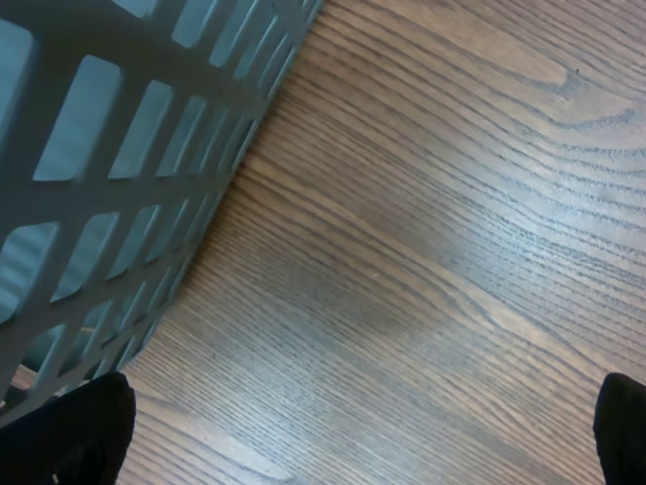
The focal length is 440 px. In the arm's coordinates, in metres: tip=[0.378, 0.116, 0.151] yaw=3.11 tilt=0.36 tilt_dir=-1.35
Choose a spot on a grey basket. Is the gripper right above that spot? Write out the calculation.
Grey basket: pixel (28, 147)
Going straight down, the gripper lands at: (381, 273)
Offset right in the picture ≈ -0.057 m
Offset up in the picture ≈ 0.051 m
Picture right, in the arm's axes = (cos(yaw), sin(yaw)) = (cos(3.11), sin(3.11)) = (-1.000, 0.032)
Picture up, in the arm's axes = (-sin(yaw), cos(yaw)) = (-0.032, -1.000)
Move = offset right × picture right + offset up × picture up = -0.057 × (-1.000, 0.032) + 0.051 × (-0.032, -1.000) = (0.055, -0.053) m
Goal = tip + move = (0.378, 0.116) + (0.055, -0.053) = (0.433, 0.063) m
Length of the move = √(0.055² + (-0.053)²) = 0.076 m
Lined up (within 0.02 m)? 0.076 ≥ 0.02, so no
